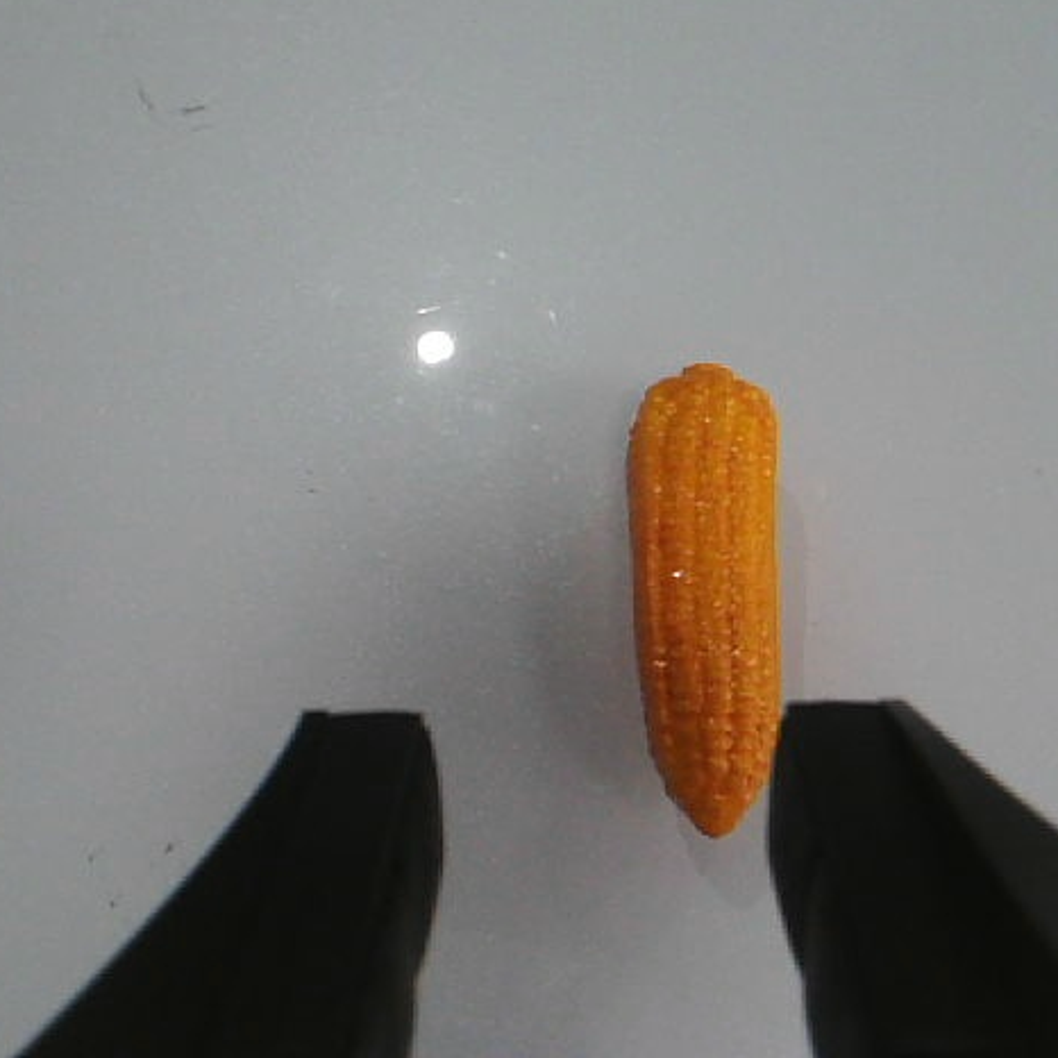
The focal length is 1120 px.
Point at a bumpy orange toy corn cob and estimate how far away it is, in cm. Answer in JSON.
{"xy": [704, 607], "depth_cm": 31.0}
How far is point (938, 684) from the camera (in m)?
0.339
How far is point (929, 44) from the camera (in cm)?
43.3
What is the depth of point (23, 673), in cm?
36.0
